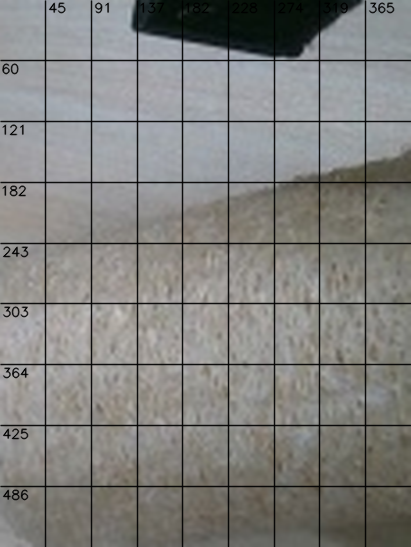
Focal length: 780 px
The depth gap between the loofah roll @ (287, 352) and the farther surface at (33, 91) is 7.5 centimetres.
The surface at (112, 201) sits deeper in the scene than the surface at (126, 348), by 6.0 centimetres.
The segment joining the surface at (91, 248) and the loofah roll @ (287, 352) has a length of 3.3 centimetres.
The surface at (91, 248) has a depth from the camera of 10.8 centimetres.
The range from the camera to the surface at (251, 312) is 9.3 centimetres.
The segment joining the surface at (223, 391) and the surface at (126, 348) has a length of 1.3 centimetres.
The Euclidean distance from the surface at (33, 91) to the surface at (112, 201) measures 3.1 centimetres.
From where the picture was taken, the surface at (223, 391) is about 9.2 centimetres away.
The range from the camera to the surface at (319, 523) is 10.3 centimetres.
